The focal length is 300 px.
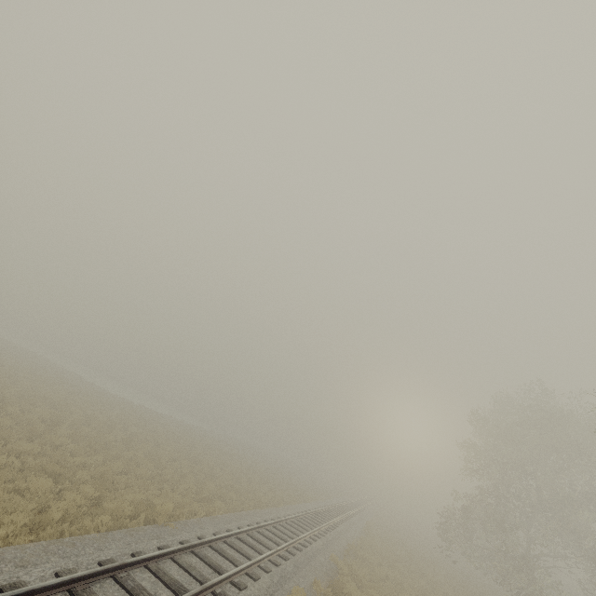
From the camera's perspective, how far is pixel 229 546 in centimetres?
1102

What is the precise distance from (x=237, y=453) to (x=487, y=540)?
84.2 feet

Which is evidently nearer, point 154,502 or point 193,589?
point 193,589

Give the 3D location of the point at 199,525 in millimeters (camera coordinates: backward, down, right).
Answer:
(-12016, 9181, -3961)

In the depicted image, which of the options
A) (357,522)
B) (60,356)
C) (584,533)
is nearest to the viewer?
(584,533)

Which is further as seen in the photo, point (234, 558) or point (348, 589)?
point (348, 589)

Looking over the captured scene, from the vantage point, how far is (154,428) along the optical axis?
94.2 feet

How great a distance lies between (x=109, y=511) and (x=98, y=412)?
1656cm

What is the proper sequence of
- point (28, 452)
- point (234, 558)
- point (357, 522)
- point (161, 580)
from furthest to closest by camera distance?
point (357, 522)
point (28, 452)
point (234, 558)
point (161, 580)

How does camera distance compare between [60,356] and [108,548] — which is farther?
[60,356]

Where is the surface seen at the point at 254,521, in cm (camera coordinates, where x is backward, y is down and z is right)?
(-1503, 1130, -218)

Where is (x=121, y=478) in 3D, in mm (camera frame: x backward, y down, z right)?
(-13438, 8125, -7958)

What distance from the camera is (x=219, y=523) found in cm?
1313

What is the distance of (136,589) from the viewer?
21.8 ft

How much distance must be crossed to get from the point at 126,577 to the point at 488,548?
95.9ft

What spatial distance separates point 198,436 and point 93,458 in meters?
25.4

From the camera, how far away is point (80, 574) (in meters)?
6.08

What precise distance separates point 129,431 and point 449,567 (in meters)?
32.2

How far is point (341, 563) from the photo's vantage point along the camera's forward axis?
14938mm

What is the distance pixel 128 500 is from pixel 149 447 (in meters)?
9.59
